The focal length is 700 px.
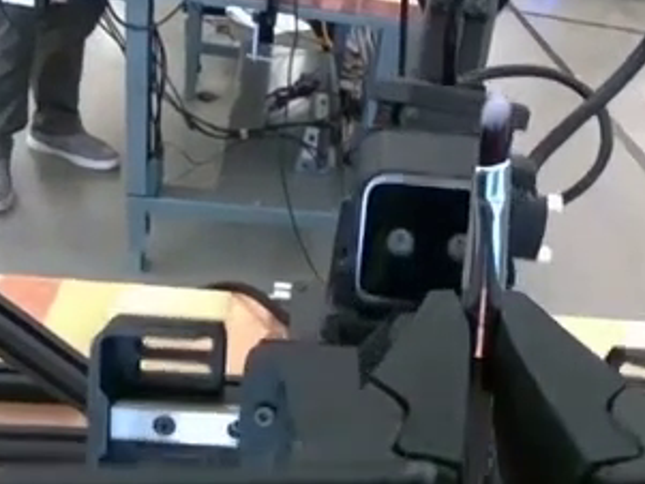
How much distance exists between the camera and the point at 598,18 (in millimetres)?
4817

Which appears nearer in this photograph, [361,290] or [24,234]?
[361,290]

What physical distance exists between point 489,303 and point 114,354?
12.9cm

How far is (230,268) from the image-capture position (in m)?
1.950

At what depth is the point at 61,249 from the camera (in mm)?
1979

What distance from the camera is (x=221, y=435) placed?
199mm

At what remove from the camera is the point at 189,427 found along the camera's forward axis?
7.80 inches

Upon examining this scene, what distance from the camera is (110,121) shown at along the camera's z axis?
253.7cm

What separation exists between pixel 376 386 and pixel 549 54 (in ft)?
14.061

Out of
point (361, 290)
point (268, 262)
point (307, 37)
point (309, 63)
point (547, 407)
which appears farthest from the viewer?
point (307, 37)

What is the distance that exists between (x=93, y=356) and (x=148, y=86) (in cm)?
154.8

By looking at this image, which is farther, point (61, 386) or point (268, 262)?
point (268, 262)

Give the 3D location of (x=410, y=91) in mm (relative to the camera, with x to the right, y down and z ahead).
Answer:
(35, -60, 273)

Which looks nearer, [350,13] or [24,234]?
[350,13]

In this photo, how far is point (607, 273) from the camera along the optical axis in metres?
2.267

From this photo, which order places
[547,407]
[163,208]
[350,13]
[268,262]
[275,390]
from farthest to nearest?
[268,262], [163,208], [350,13], [275,390], [547,407]

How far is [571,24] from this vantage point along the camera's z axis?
15.170 ft

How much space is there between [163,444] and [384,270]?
0.258ft

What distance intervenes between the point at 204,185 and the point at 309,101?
0.658 m

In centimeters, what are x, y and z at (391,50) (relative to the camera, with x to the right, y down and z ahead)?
(16.4, -45.3, 161.4)

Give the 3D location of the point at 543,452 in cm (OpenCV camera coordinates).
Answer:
(2.3, 2.2, 7.2)

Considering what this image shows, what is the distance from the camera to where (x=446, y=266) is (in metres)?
0.214

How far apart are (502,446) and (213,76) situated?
9.449ft
